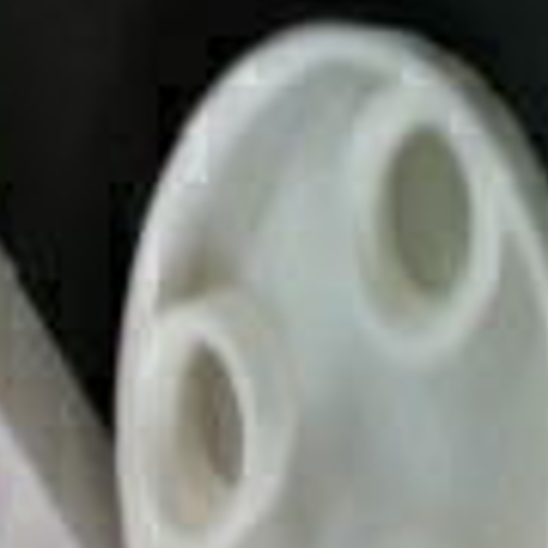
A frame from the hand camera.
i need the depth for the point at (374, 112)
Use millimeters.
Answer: Roughly 204 mm
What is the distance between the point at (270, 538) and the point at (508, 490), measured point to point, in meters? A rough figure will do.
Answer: Roughly 0.05 m
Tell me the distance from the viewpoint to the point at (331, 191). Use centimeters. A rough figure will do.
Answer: Roughly 21 cm
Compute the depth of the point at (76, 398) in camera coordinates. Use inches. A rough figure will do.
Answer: Roughly 10 in
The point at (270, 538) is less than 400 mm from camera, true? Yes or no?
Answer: Yes
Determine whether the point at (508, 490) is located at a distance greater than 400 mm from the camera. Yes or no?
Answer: No
